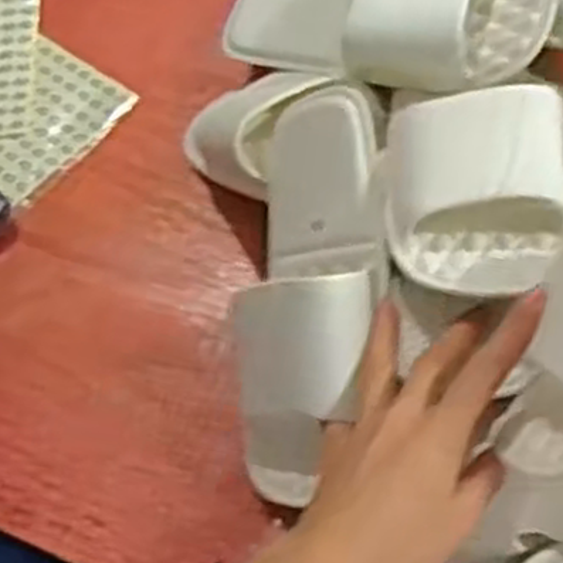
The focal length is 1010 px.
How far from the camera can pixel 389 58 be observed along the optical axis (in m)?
0.628

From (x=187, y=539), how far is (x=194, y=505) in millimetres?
21

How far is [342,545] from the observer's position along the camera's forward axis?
1.393 ft

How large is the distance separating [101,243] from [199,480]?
0.596 ft

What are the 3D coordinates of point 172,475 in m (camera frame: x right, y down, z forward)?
(-0.064, 0.114, 0.585)

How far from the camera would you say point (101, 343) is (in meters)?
0.631

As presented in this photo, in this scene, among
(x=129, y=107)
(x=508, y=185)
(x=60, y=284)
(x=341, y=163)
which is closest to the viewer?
(x=508, y=185)

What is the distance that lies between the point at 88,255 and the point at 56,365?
8.4 cm

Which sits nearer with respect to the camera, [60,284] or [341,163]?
[341,163]

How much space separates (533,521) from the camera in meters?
0.492

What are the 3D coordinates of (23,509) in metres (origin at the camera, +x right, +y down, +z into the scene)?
(-0.147, 0.130, 0.571)

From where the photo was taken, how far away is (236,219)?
2.303ft

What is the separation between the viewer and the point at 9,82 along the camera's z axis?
76.0cm

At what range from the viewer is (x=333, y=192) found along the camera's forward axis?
1.903 feet

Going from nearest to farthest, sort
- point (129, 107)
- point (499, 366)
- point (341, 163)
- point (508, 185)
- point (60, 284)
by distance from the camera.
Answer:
point (499, 366)
point (508, 185)
point (341, 163)
point (60, 284)
point (129, 107)

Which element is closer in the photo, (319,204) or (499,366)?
(499,366)

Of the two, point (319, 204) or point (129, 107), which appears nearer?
point (319, 204)

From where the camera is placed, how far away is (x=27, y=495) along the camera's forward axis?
1.893 feet

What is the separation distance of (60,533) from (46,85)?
0.348 metres

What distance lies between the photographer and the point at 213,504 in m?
0.579

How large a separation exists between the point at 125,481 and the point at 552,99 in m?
0.316

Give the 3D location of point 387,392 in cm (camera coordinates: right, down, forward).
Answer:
(5.3, 5.5, 50.2)

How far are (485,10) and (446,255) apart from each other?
181mm
